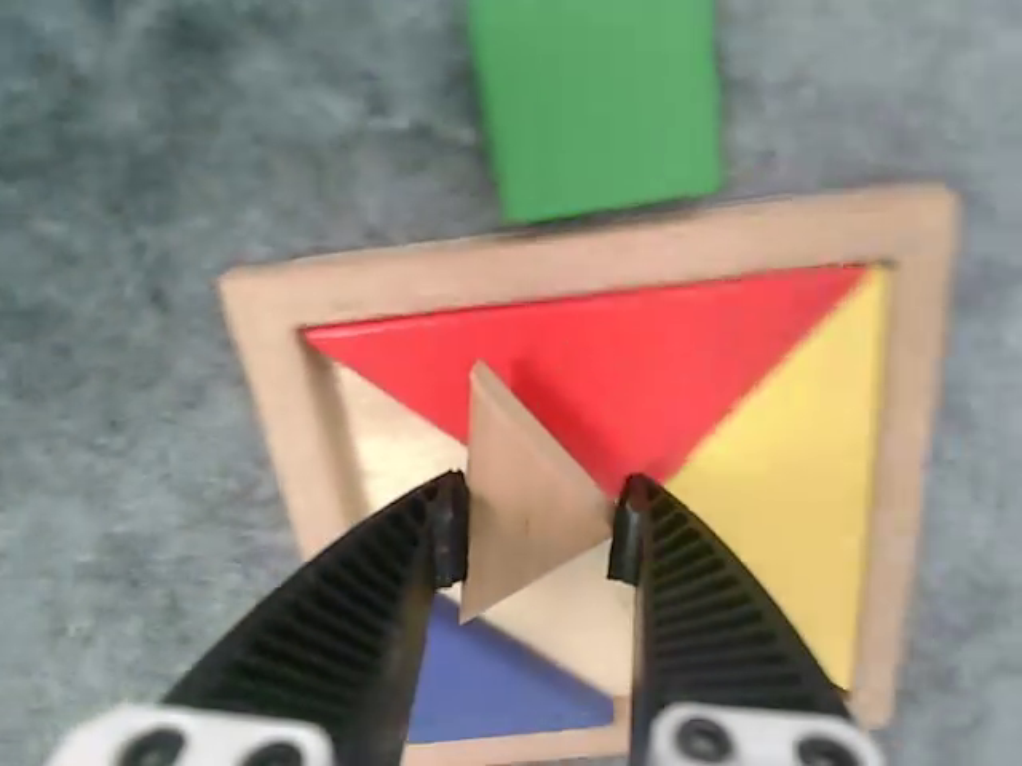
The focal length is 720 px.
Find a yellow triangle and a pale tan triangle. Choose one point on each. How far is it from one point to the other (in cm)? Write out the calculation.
Yellow triangle: pixel (778, 479), depth ~ 14.0 cm
Pale tan triangle: pixel (566, 509), depth ~ 11.7 cm
Gap in the image plane ~ 4.3 cm
Depth gap = 14.0 - 11.7 = 2.3 cm
Straight-line distance = sqrt(gap in the image plane**2 + depth gap**2) = sqrt(4.3**2 + 2.3**2) = 4.9 cm
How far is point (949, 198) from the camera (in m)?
0.118
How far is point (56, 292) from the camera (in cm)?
12.8
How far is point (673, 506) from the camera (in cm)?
11.6
